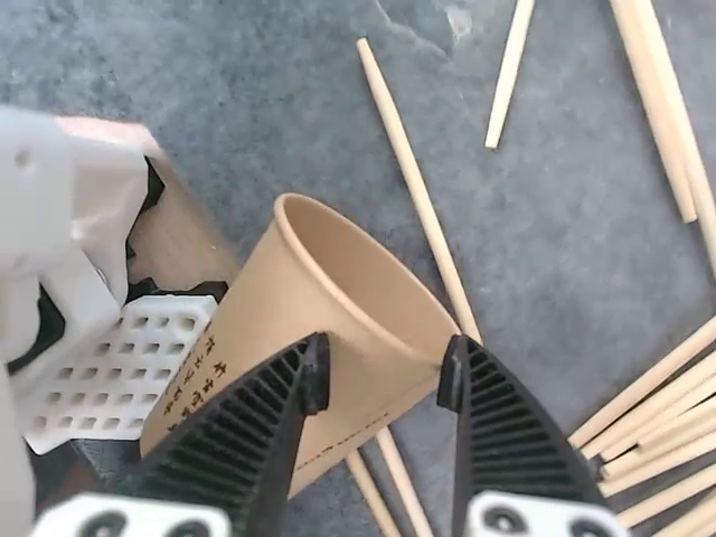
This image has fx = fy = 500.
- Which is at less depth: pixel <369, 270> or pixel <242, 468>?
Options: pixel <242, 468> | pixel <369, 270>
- pixel <242, 468>
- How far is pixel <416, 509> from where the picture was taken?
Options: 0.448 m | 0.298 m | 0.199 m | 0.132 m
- 0.199 m
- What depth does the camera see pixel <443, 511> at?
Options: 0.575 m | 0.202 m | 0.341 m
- 0.202 m
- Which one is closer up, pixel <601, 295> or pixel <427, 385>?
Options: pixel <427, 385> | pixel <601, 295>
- pixel <427, 385>
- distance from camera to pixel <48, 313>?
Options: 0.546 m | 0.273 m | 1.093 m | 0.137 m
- 0.137 m
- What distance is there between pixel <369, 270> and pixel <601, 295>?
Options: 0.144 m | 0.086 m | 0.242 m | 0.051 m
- 0.086 m
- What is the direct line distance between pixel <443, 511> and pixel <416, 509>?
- 0.012 m
